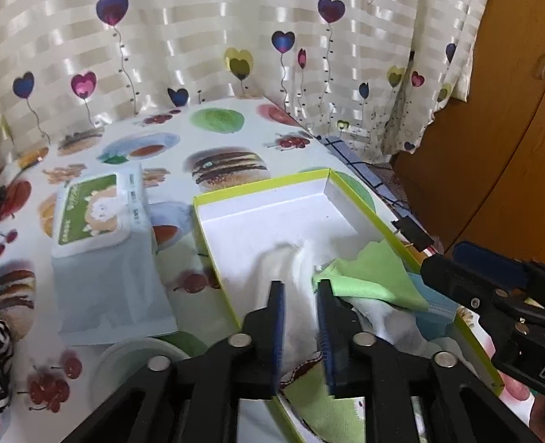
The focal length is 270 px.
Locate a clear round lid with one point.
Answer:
[135,362]

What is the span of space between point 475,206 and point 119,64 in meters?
1.06

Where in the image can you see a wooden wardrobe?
(536,100)

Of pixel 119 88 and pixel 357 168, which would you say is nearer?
pixel 119 88

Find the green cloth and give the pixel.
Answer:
(370, 276)

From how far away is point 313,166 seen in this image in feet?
1.13

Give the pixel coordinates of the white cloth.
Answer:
(295,272)

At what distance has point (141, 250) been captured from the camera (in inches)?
6.23

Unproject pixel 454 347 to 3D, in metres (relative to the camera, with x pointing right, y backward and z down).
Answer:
(0.124, -0.137, 0.089)

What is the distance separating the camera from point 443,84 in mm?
599

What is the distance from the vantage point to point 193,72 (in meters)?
0.44

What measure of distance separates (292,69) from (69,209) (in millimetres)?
490

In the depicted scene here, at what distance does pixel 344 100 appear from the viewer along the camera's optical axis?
2.111ft

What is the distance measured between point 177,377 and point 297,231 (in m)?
0.20

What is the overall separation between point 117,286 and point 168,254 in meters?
0.08

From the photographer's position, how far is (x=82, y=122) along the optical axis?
369mm

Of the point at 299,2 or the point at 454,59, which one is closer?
the point at 299,2

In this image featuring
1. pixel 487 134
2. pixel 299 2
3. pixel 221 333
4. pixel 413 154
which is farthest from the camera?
pixel 413 154

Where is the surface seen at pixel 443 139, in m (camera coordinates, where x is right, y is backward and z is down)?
(0.580, -0.743, -0.286)

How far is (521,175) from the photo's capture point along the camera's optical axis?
523 mm

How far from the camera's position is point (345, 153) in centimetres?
66.6
